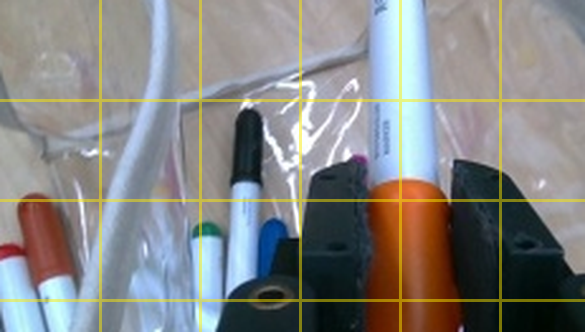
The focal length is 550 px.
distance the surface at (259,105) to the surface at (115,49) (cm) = 9
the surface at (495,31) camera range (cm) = 37
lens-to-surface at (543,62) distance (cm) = 36
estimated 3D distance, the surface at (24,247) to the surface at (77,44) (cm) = 13
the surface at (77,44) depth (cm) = 34
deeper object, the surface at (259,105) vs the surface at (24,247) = surface at (259,105)
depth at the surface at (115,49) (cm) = 34
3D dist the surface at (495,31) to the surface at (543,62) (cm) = 4
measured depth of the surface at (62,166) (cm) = 31
